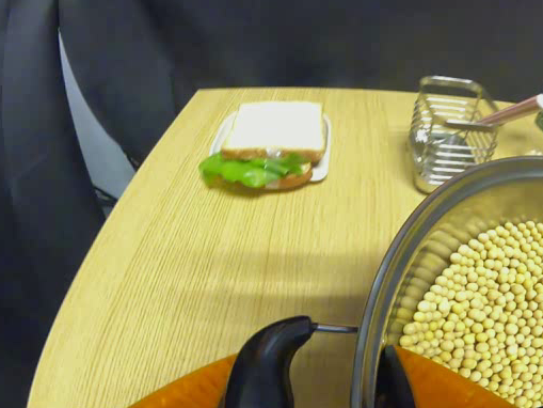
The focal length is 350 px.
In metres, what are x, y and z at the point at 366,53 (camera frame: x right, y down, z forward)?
(0.158, -0.295, 0.520)

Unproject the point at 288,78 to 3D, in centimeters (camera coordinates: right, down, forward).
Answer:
(2.8, -26.8, 60.4)

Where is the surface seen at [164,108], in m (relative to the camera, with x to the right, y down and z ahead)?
(-0.233, -0.229, 0.682)

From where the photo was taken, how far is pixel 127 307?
241mm

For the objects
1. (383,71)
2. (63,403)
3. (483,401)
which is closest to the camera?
(483,401)

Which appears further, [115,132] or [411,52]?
[115,132]

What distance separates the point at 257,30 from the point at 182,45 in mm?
155

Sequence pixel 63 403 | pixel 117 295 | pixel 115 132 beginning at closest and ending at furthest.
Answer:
pixel 63 403 < pixel 117 295 < pixel 115 132

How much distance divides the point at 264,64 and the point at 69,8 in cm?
42.5

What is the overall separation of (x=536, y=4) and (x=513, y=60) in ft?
0.435

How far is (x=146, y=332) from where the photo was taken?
0.735ft

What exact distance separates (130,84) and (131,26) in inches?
5.78

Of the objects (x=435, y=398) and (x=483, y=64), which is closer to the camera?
(x=435, y=398)

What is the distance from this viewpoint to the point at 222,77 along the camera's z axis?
24.81 inches

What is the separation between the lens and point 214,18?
51.6 cm

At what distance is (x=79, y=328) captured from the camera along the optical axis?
0.736ft

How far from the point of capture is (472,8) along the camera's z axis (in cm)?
38.9

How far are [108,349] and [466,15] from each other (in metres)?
0.664

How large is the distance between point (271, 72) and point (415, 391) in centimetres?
62.0

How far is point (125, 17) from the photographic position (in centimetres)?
52.0

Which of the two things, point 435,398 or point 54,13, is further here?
point 54,13

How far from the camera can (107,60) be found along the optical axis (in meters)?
0.592

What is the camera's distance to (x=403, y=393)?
0.092m
